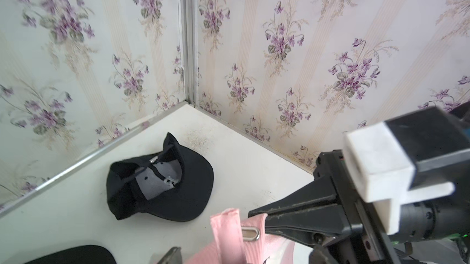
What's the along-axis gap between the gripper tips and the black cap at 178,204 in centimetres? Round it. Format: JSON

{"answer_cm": 28}

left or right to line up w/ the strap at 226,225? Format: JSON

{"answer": "left"}

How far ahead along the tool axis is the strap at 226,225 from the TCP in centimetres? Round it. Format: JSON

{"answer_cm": 2}

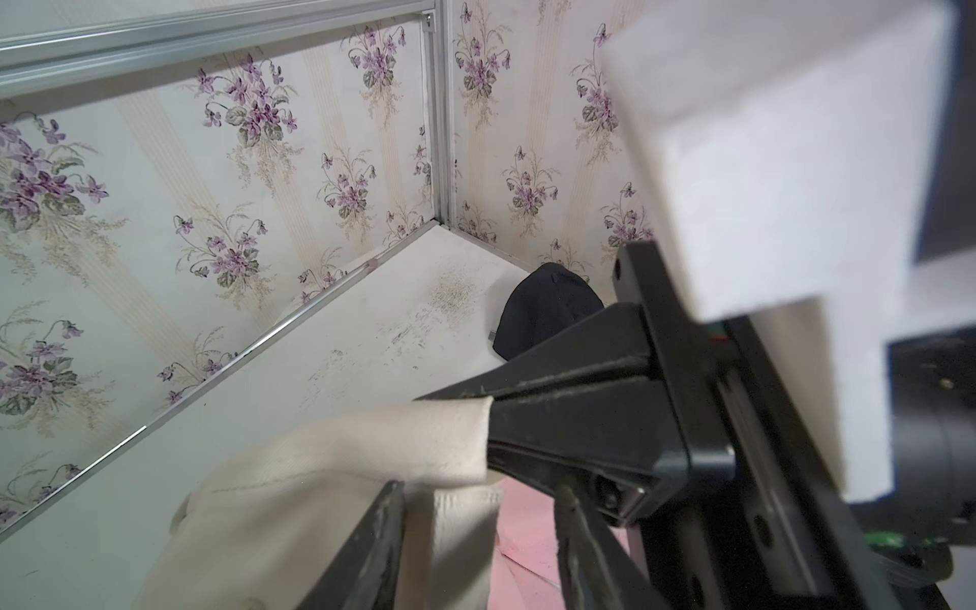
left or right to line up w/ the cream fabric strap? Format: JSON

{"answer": "left"}

